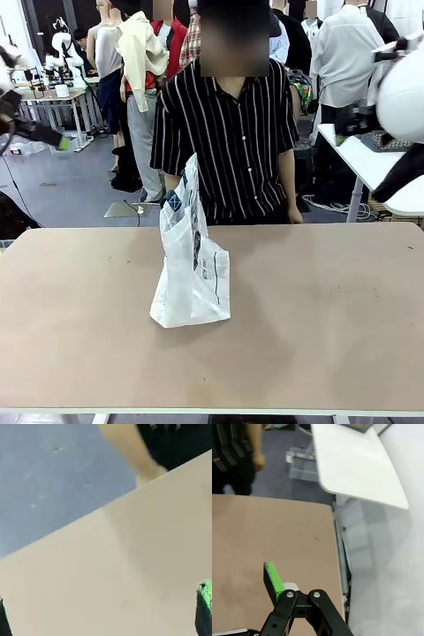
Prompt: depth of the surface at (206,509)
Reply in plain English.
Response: 0.563 m from the camera.

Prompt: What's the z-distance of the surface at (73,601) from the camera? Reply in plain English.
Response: That's 0.533 m.

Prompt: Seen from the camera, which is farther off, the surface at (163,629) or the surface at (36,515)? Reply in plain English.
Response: The farther one is the surface at (36,515).

